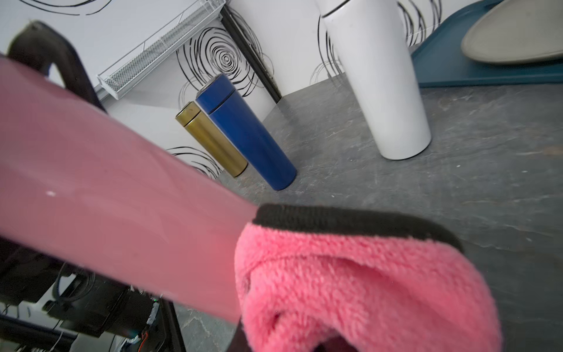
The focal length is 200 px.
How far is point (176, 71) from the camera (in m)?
0.67
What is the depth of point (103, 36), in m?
0.56
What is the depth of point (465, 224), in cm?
18.6
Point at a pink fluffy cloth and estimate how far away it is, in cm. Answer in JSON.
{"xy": [317, 260], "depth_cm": 5.8}
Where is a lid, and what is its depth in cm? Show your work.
Location: (218, 89)
Endpoints: (200, 106), (228, 79)
Size in pixels = √((228 - 200)² + (106 - 79)²) = 39 px
Real size ≈ 6.1 cm
Distance from the camera = focal length · real size / size in pixels = 200 · 6.1 / 39 = 31.3 cm
